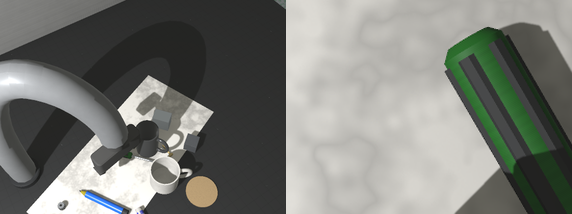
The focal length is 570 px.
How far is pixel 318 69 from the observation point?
185 millimetres

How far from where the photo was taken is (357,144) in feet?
0.608

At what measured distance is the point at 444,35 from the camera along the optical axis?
0.182 metres

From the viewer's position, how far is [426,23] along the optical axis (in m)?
0.182

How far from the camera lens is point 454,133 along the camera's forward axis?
18.3 centimetres

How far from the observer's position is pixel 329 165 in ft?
0.611
